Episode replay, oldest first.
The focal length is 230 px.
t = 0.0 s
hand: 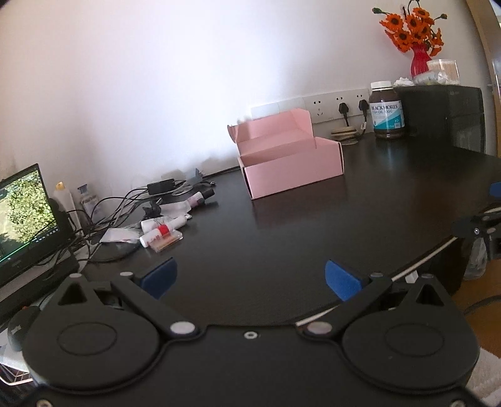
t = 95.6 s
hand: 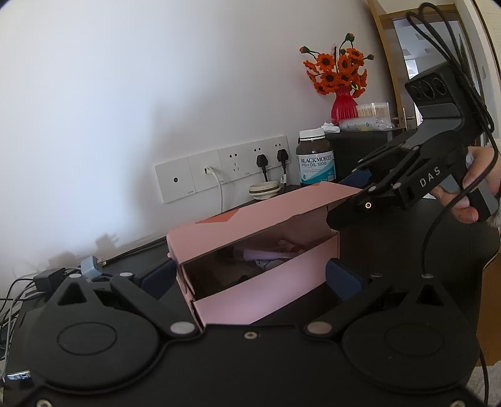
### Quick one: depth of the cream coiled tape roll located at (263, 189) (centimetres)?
around 60.8 centimetres

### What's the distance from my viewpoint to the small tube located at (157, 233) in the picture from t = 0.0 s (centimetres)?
around 33.1 centimetres

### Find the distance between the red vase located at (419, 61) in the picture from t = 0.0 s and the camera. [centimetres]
around 54.0 centimetres

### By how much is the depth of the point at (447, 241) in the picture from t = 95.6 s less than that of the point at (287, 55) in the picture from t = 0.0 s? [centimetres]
35.7 centimetres

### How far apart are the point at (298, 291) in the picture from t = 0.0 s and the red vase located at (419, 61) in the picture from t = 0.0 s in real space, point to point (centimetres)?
around 87.4 centimetres

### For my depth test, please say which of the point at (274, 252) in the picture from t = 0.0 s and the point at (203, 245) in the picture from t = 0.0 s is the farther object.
the point at (203, 245) in the picture from t = 0.0 s

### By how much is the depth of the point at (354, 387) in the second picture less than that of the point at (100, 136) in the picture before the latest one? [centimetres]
56.8 centimetres

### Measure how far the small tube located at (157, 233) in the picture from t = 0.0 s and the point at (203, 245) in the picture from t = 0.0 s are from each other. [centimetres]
around 9.2 centimetres

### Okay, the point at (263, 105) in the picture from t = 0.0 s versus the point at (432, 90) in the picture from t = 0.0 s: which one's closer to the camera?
the point at (432, 90) in the picture from t = 0.0 s

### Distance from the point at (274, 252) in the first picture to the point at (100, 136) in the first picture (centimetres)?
around 67.1 centimetres

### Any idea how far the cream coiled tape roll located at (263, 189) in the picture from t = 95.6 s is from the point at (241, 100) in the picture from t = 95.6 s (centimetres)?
around 26.5 centimetres

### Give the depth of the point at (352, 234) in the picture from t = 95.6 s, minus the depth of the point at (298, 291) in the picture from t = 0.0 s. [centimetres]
18.5 centimetres

